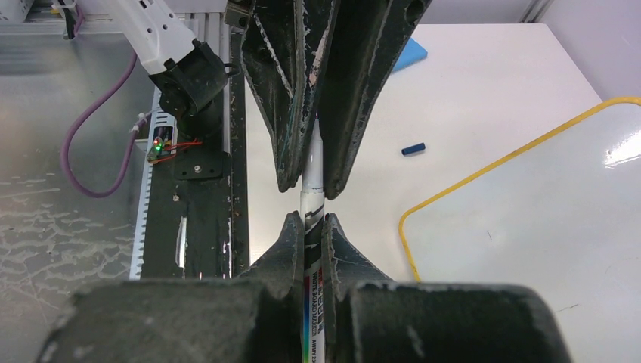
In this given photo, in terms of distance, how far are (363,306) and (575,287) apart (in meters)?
0.356

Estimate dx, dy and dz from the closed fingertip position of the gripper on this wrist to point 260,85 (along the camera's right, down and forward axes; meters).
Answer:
(-0.026, -0.062, 0.002)

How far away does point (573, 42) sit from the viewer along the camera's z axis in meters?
0.710

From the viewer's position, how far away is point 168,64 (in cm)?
38.8

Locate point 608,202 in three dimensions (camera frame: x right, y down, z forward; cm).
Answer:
(25.6, 1.7, 28.6)

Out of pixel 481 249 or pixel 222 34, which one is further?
pixel 222 34

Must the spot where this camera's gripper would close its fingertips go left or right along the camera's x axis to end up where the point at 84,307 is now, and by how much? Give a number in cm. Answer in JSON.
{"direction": "left", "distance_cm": 2.2}

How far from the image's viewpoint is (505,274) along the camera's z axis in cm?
33.8

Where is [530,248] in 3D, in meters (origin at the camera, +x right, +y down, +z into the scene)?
(0.212, 0.066, 0.325)

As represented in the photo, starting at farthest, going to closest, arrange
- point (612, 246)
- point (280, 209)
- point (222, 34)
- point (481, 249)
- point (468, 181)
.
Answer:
point (222, 34), point (280, 209), point (468, 181), point (481, 249), point (612, 246)

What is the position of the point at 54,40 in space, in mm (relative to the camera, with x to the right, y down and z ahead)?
(-499, -268, 610)

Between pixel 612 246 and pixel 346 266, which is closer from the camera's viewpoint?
pixel 346 266

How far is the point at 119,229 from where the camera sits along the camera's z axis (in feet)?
1.450

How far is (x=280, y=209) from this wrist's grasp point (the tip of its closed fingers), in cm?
33.4

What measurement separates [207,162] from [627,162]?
1.592 ft

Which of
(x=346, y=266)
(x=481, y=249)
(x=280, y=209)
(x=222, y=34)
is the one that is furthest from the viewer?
(x=222, y=34)

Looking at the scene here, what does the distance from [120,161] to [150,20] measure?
0.747ft

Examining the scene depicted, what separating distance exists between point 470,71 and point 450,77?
0.170 ft

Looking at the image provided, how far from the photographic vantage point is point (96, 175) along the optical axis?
0.479 meters

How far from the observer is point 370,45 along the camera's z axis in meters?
0.121

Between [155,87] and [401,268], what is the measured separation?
0.509m

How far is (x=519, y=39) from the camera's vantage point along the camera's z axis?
725 mm

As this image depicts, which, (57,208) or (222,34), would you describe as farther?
(222,34)

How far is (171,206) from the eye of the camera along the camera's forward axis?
460mm

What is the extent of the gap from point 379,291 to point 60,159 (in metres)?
0.603

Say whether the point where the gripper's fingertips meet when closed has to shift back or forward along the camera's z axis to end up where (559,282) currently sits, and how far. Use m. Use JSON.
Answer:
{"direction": "forward", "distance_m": 0.153}

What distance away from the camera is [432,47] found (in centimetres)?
68.7
